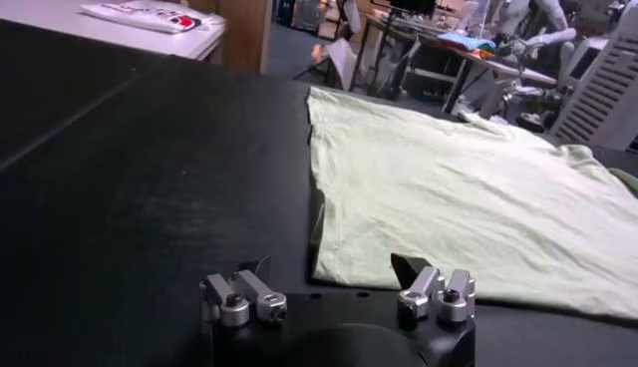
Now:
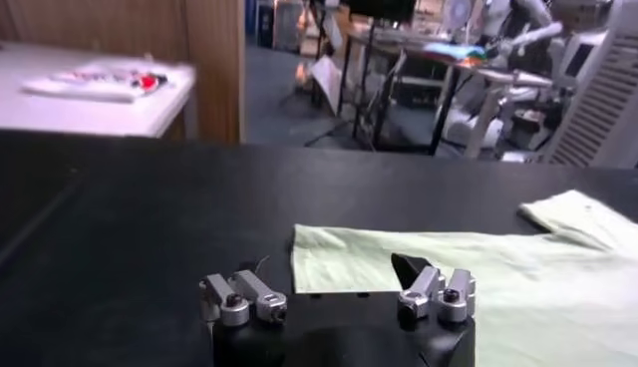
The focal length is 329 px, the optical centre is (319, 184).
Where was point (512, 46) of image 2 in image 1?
[526, 46]
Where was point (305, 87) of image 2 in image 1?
[319, 66]
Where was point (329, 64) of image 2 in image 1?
[346, 46]
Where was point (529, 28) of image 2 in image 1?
[545, 31]
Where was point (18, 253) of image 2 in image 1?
[102, 107]
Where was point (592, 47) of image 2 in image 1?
[598, 51]
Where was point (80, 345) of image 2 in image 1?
[154, 156]
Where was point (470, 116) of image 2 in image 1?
[473, 109]
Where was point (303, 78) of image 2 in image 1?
[318, 58]
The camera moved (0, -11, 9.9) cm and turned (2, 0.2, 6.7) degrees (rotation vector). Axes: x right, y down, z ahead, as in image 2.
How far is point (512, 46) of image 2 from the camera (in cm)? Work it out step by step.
Same point in image 1: (526, 46)
Lens distortion: small
With the camera's turn undone = (526, 46) rotated by (-2, -0.2, -6.7) degrees = (505, 37)
Shift in y = 37 - 46 = -9 px, too small to triangulate
Depth by eye: about 232.0 cm
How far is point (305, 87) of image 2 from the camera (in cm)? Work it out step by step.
Same point in image 1: (319, 66)
Lens distortion: small
With the camera's turn undone = (319, 66) rotated by (-2, -0.2, -6.7) degrees = (305, 80)
Shift in y = 80 - 87 = -7 px, too small to triangulate
Depth by eye: about 364.2 cm
